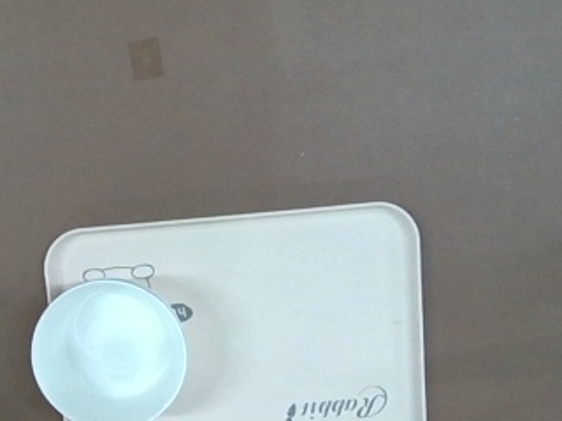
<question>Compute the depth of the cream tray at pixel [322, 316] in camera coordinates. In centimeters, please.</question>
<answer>57.0 cm</answer>
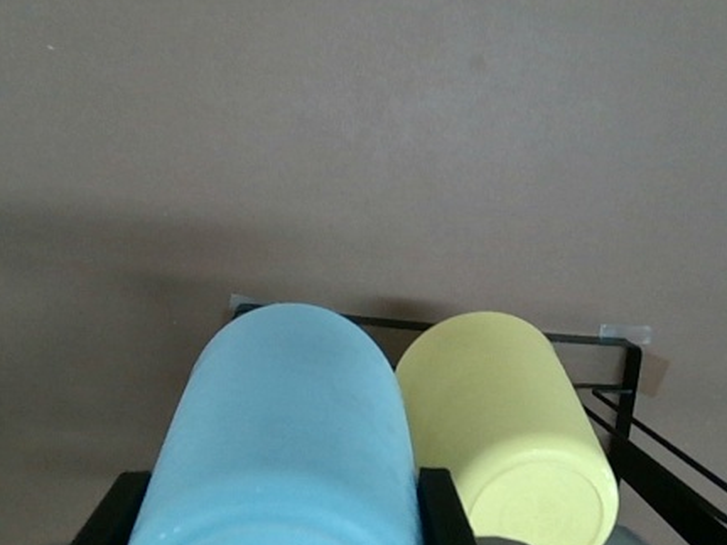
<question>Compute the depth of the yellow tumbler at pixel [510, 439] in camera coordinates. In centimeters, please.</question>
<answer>20.8 cm</answer>
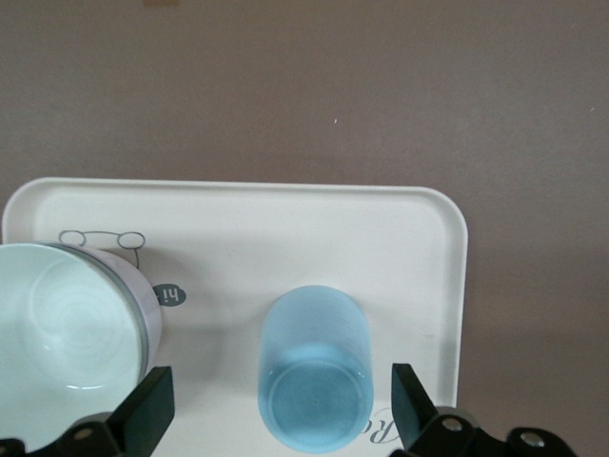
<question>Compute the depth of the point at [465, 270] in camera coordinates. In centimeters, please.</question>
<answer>25.3 cm</answer>
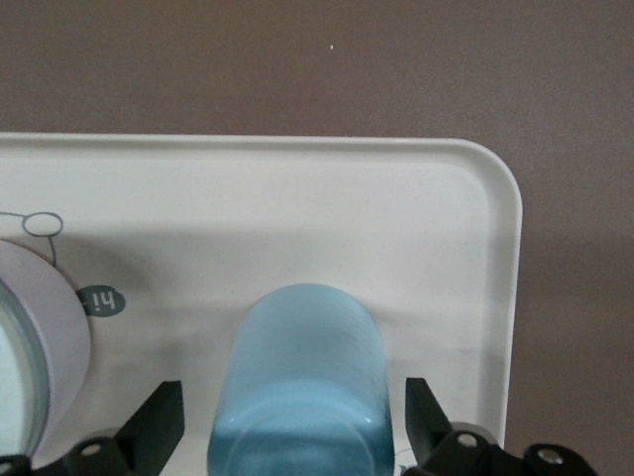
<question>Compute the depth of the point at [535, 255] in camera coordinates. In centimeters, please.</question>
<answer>19.0 cm</answer>
